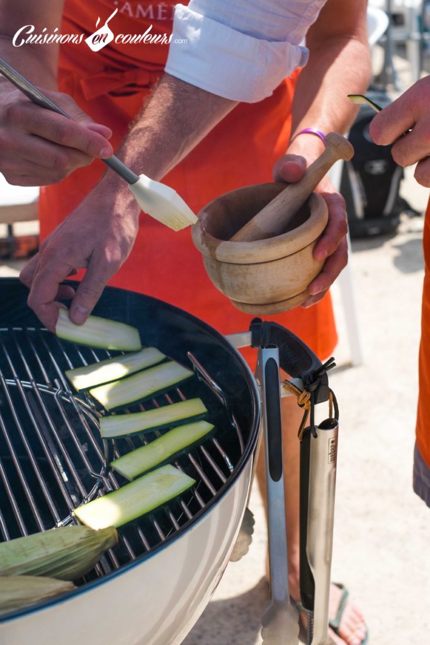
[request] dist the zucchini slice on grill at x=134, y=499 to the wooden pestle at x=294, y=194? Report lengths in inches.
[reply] about 15.1 inches
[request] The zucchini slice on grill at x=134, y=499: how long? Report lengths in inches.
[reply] about 4.3 inches
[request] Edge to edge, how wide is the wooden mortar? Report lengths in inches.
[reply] about 5.6 inches
